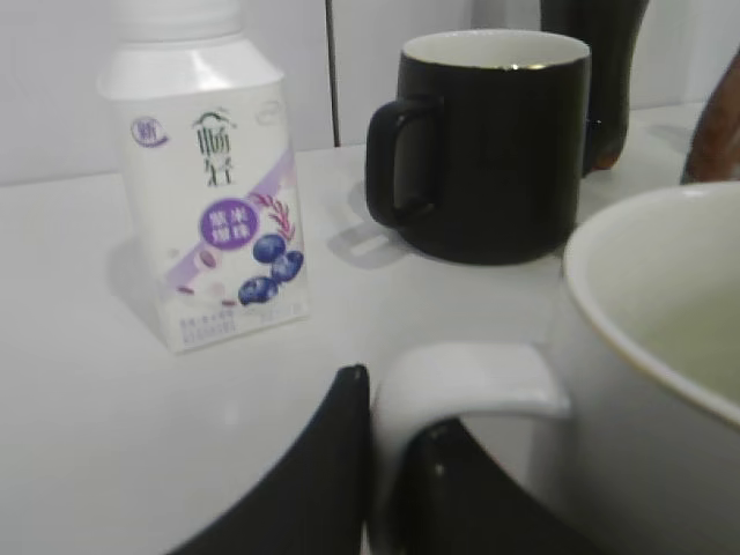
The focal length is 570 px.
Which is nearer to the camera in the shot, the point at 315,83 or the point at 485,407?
the point at 485,407

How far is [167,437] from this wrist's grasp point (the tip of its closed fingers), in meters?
0.08

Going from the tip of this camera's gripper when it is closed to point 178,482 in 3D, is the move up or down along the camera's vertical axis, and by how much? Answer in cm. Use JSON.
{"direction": "down", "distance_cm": 2.5}

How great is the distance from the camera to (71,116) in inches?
13.23

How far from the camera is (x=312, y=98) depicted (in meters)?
0.37

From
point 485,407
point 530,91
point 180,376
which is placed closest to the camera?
point 485,407

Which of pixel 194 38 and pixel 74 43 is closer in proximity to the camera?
pixel 194 38

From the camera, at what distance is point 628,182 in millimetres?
328

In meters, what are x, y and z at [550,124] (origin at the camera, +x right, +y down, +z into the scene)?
(0.071, -0.052, 0.223)

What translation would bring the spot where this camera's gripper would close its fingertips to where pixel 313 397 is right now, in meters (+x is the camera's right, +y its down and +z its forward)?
(-0.021, 0.009, 0.061)

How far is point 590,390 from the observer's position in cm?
7.6

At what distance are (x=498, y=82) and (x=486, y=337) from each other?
94mm

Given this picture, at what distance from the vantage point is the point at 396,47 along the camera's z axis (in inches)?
14.67

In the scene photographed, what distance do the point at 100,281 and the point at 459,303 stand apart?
0.15 m

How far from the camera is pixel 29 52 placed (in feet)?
1.03

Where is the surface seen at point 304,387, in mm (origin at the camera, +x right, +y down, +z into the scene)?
(-21, 42, 184)

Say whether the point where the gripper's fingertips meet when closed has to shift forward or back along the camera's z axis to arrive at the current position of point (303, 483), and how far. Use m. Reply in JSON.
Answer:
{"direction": "back", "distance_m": 0.044}

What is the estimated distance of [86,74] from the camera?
328 millimetres

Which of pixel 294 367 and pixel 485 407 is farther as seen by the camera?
pixel 294 367

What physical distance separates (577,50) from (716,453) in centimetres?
21.6

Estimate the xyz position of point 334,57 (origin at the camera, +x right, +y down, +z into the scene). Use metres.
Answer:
(-0.023, -0.128, 0.364)

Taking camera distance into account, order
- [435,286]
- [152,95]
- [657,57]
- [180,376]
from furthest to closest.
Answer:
[657,57] > [435,286] > [180,376] > [152,95]

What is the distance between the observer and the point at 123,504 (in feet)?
0.49

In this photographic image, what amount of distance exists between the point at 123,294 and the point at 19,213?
0.12 meters

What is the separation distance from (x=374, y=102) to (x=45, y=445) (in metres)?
0.29

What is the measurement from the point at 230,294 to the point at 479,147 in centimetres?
11.1

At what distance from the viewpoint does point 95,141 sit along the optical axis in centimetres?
34.7
